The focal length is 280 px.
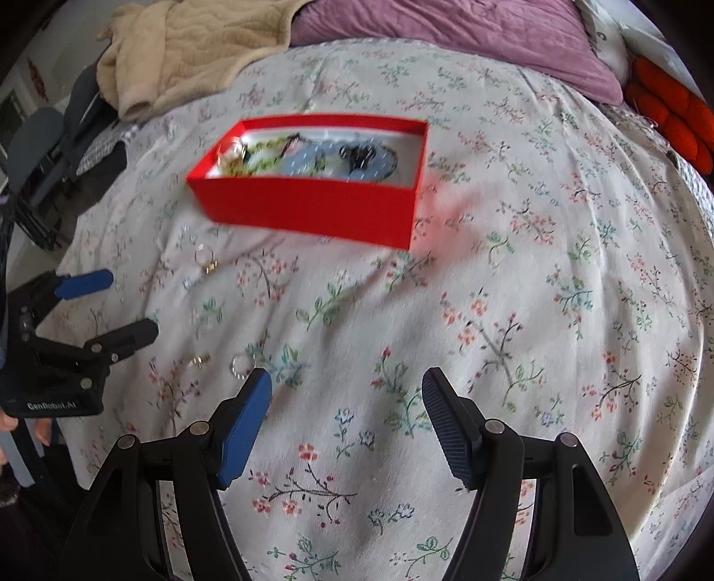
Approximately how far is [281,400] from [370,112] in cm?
32.0

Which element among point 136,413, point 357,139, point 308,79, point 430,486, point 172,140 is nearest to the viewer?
point 430,486

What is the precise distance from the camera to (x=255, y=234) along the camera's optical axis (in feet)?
0.694

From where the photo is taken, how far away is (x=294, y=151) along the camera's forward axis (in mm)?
196

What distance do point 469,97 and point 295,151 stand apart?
257 millimetres

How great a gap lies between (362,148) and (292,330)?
0.446 ft

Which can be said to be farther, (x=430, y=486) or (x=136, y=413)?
(x=136, y=413)

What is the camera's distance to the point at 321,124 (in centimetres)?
20.3

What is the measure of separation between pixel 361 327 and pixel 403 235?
67 mm

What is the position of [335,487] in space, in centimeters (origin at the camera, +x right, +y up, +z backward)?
(-0.8, -10.1, -12.5)

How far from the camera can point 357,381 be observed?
6.05 inches

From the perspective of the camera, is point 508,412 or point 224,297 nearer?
point 508,412

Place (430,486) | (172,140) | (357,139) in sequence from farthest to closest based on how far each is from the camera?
(172,140)
(357,139)
(430,486)

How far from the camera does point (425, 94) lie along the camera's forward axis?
0.893ft

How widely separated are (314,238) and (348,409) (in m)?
0.122

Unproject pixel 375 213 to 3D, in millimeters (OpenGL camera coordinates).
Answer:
(17, 56, -166)

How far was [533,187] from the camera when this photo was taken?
0.199m

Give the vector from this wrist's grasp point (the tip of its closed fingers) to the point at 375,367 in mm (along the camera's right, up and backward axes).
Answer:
(14, -1, -27)

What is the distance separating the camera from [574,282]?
155 millimetres

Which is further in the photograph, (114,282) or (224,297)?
(114,282)

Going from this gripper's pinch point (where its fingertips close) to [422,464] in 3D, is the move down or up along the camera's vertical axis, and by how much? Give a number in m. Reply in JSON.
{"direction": "down", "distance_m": 0.049}

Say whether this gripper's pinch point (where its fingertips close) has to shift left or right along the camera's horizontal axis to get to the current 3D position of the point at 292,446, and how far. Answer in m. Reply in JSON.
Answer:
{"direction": "left", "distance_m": 0.033}

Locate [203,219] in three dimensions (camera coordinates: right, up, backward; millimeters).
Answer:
(-140, 80, -229)

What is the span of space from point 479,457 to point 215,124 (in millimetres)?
475

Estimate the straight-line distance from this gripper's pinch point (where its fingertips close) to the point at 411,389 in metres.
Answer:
0.039

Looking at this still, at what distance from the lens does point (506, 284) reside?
15.9cm

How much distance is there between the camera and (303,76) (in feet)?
1.017
